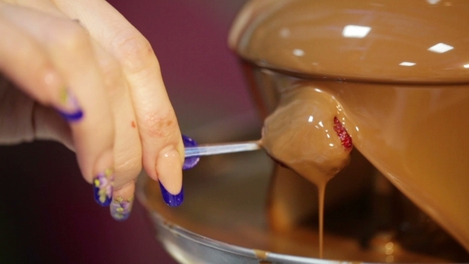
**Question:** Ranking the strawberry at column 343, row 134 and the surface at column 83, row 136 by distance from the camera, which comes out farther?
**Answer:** The strawberry at column 343, row 134.

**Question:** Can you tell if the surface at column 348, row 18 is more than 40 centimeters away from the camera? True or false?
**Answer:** False.

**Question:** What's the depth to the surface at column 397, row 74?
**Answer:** Approximately 23.3 centimeters.

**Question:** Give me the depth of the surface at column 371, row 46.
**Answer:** Approximately 23.9 centimeters.

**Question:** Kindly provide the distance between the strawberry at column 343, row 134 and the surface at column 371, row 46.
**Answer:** Approximately 3.1 centimeters.

